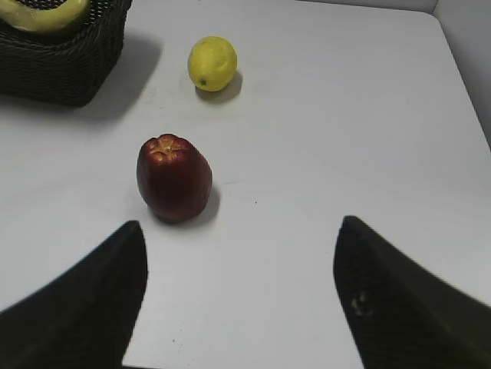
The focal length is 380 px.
Find the left/right offset of the red apple at <173, 171> relative to the tips of the gripper.
(a) left: 5.9 cm
(b) right: 5.9 cm
a

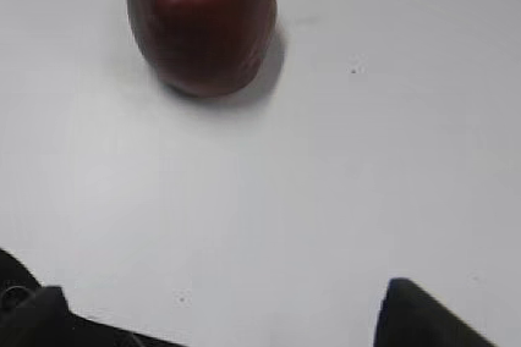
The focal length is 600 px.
Find the left/right offset of the red apple at <202, 6> relative to the tips of the gripper. In cm, please.
Left: 0.8 cm.

